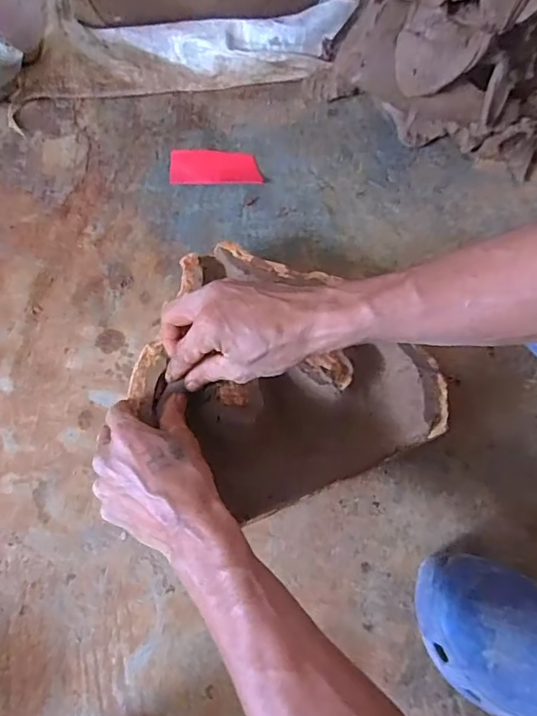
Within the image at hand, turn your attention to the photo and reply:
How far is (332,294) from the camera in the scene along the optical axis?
1.319 feet

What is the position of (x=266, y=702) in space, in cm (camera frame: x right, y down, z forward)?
(-0.4, 20.1, 28.7)

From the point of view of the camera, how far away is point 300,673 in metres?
0.291

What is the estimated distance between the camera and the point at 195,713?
0.415 m

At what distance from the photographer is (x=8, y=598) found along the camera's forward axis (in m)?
0.421

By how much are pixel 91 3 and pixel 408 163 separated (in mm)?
452

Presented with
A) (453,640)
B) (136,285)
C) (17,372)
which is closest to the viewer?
(453,640)

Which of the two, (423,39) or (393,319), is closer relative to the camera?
(393,319)

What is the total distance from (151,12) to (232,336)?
534mm

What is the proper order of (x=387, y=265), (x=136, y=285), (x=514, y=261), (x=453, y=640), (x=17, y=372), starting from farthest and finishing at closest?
(x=387, y=265), (x=136, y=285), (x=17, y=372), (x=453, y=640), (x=514, y=261)

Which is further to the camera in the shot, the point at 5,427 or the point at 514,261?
the point at 5,427

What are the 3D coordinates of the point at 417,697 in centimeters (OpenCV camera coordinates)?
(12.5, 29.8, 45.4)

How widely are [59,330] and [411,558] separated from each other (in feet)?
1.387

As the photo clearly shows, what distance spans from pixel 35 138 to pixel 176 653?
1.975ft

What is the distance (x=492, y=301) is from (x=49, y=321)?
1.369ft

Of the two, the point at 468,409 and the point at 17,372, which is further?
the point at 468,409

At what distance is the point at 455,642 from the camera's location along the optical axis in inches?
17.33

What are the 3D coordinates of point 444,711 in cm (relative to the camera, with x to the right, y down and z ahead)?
(14.7, 30.8, 45.5)

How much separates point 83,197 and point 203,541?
1.427 feet

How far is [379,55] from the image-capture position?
57.3 cm

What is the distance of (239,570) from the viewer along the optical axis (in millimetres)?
328

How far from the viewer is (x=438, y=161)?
0.670 meters

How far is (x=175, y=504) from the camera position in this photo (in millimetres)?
356
